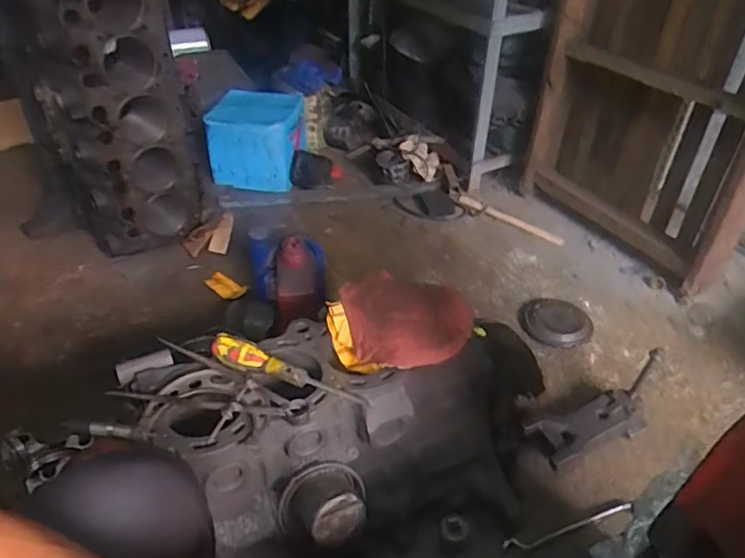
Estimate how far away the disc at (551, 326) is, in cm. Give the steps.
Edges: (517, 313), (593, 332)
Actual span parallel to the image plane: about 14.9 cm
Span in pixels = sqrt((593 - 517)^2 + (332 - 313)^2) = 78 px
Focal length: about 570 px
Distance from the camera = focal length * actual span / span in pixels = 570 * 14.9 / 78 = 108.9 cm
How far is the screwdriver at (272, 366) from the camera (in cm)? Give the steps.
Edges: (211, 349), (367, 401)
Actual span parallel to the image plane: about 18.7 cm
Span in pixels = sqrt((367 - 211)^2 + (401 - 349)^2) = 164 px
Distance from the camera = focal length * actual span / span in pixels = 570 * 18.7 / 164 = 65.0 cm
